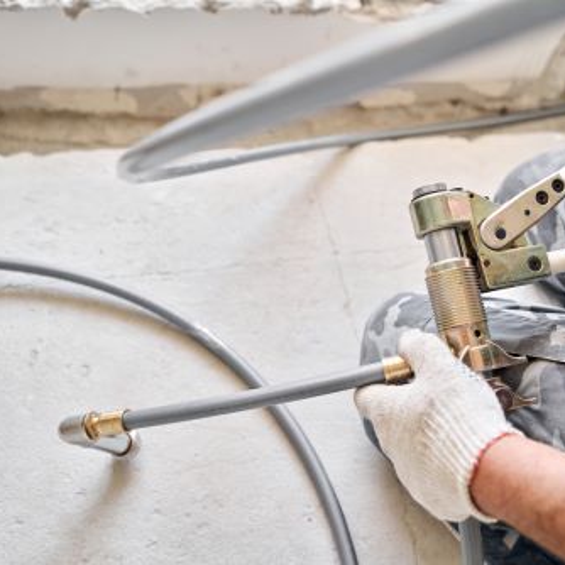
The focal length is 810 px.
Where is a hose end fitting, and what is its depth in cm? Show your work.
Location: (100, 433)
Opposite edges: (60, 423), (139, 442)
Size in the image = √((139 − 60)² + (442 − 423)²) = 81 px
Physical size ≈ 7.6 cm
Depth = focal length × physical size / size in the image = 810 × 7.6 / 81 = 76.0 cm
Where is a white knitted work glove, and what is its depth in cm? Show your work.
Location: (435, 427)
Opposite edges: (413, 330), (457, 520)
Size in the image = √((457 − 413)² + (520 − 330)²) = 195 px
Physical size ≈ 15.2 cm
Depth = focal length × physical size / size in the image = 810 × 15.2 / 195 = 63.1 cm
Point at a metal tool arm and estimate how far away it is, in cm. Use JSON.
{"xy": [562, 181], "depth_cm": 71.2}
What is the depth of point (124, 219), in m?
0.995
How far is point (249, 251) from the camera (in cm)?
99.7
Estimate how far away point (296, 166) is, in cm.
107.5
